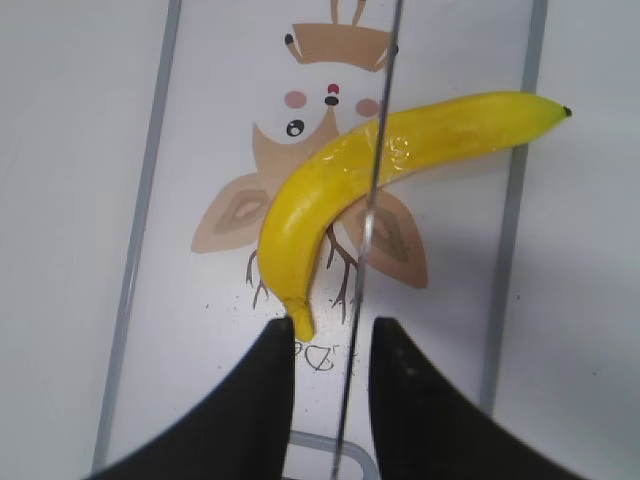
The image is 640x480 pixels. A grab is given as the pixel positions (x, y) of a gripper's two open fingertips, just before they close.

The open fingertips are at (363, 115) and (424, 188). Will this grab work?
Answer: Yes

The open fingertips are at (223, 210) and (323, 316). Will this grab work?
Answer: No

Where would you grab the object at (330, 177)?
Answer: [[332, 124], [405, 204]]

